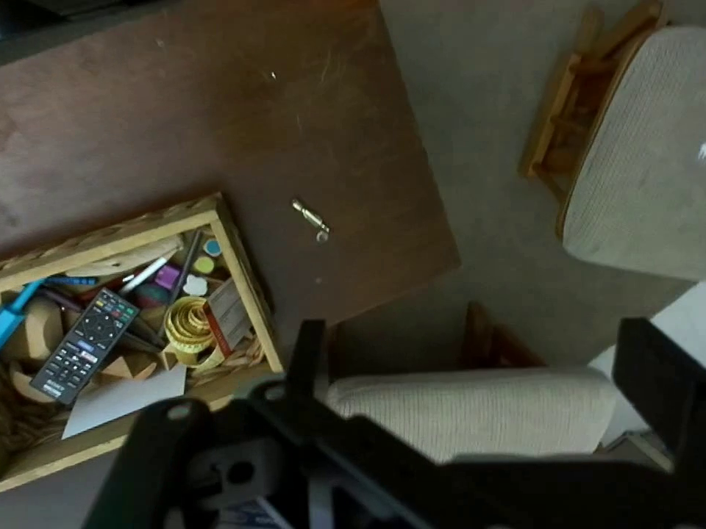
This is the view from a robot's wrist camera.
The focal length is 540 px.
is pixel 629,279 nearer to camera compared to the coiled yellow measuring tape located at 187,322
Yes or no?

no

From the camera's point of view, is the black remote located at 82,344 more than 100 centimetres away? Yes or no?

no

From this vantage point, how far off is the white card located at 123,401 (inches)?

23.8 inches

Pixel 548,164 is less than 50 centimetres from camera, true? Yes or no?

no

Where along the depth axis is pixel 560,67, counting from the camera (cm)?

119.5 centimetres

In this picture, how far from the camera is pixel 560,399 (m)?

0.862 metres

